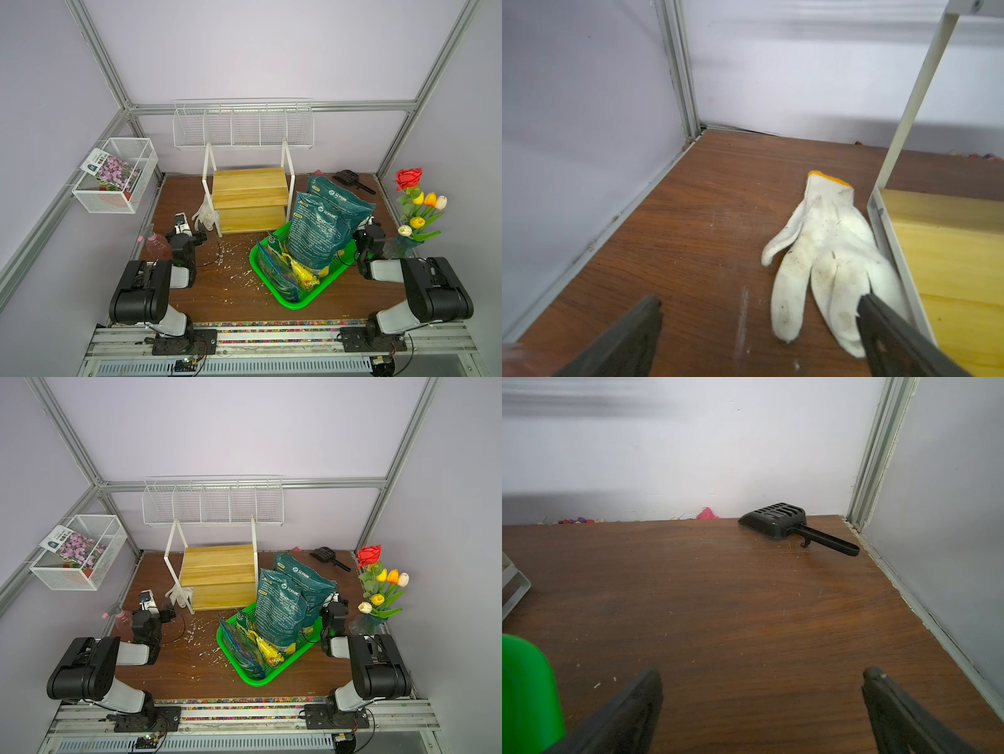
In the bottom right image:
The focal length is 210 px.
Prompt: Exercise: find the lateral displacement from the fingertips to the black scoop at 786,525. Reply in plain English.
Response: 43 mm to the right, more or less.

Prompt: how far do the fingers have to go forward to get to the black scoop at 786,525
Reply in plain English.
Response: The black scoop at 786,525 is 296 mm ahead.

